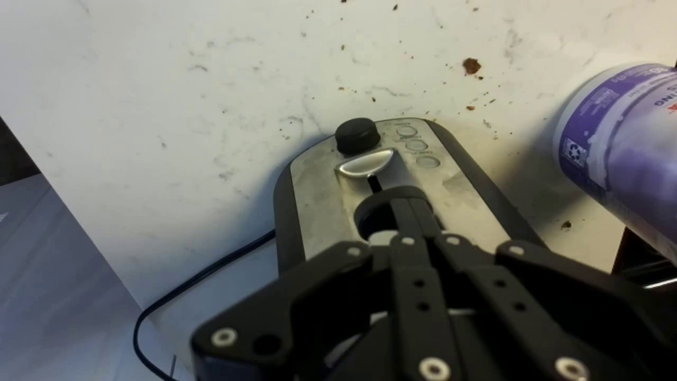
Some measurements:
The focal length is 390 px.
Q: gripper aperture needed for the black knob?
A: about 2.8 cm
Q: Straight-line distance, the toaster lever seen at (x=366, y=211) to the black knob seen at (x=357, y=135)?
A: about 6.2 cm
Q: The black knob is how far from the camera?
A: about 24.2 cm
